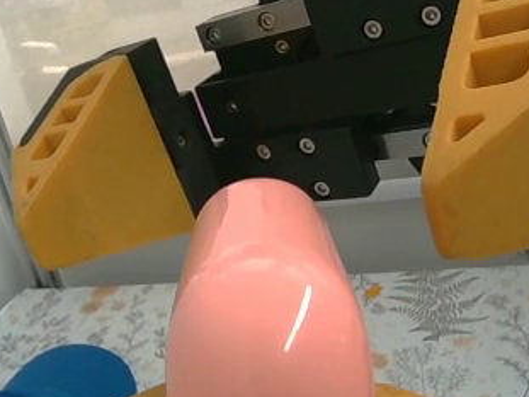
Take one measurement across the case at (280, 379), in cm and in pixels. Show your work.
Real span ≈ 2.0 cm
Opposite edges: (165, 379), (371, 379)
Apparent span = 371 − 165 = 206 px
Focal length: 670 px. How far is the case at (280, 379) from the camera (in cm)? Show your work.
Distance = focal length × real span ÷ apparent span = 670 × 2.0 ÷ 206 = 6.5 cm
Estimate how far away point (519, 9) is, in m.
0.121
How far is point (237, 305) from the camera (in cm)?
6.3
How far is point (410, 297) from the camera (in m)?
0.701
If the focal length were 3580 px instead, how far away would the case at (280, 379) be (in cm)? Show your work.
Distance = focal length × real span ÷ apparent span = 3580 × 2.0 ÷ 206 = 34.8 cm
